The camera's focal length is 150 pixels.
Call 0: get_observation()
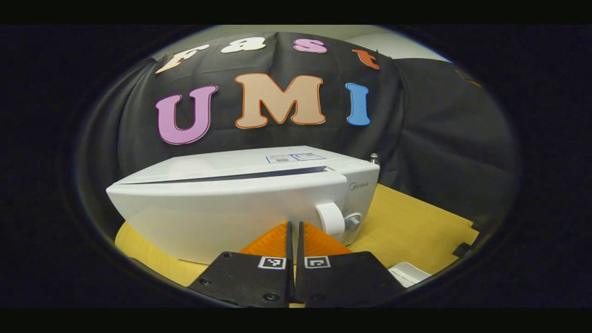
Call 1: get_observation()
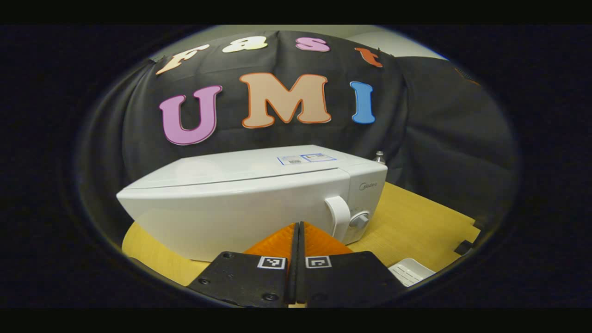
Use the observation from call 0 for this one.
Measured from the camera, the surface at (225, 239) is 14.8 centimetres away.
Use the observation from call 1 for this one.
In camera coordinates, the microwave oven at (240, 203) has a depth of 14.1 centimetres.
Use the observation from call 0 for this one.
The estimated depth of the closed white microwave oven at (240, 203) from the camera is 13.5 centimetres.
